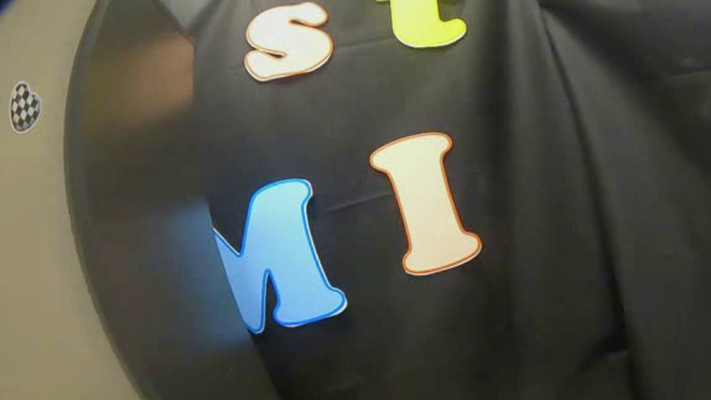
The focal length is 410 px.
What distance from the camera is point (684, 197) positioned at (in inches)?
19.52

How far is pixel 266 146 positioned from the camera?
77.9 centimetres

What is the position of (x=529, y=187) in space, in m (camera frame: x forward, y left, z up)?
(0.748, -0.347, 0.036)

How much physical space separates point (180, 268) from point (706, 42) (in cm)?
87.1

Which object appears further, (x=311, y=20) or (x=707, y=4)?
(x=311, y=20)

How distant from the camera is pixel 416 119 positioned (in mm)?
825

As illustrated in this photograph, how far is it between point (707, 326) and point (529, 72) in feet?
2.24

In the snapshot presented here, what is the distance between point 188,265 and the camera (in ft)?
1.54

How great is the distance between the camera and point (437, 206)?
790 millimetres

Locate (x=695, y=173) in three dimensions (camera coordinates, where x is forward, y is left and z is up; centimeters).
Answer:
(47.5, -54.0, 8.0)

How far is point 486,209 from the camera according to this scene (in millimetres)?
790

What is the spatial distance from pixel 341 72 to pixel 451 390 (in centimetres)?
81.0

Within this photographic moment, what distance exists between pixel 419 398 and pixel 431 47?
0.89 m

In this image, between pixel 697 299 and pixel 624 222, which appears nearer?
pixel 697 299

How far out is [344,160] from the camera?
0.80 meters

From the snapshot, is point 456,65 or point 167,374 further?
point 456,65

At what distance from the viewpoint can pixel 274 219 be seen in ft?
2.48

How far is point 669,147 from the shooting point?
20.61 inches

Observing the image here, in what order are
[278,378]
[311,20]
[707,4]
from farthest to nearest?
[311,20] → [278,378] → [707,4]

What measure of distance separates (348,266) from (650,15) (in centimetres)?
81.7

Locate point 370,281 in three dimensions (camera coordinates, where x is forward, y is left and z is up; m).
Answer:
(0.768, -0.028, -0.180)

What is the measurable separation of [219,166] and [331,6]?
0.48 metres

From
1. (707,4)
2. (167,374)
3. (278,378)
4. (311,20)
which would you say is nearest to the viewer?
(167,374)
